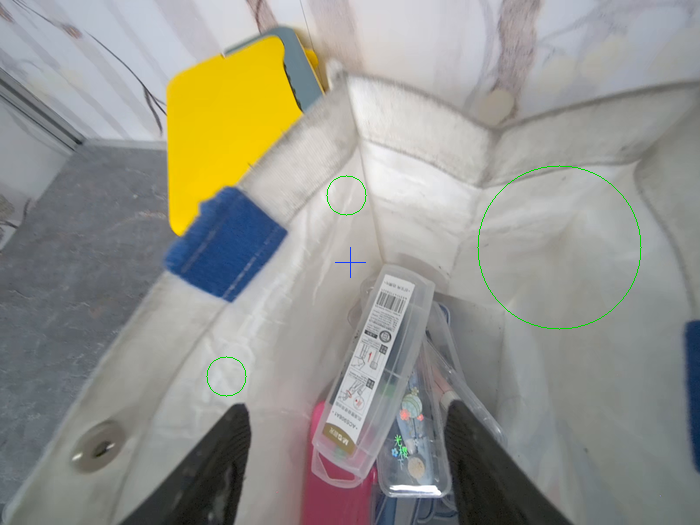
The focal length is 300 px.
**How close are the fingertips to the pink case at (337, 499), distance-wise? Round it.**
That's about 14 centimeters.

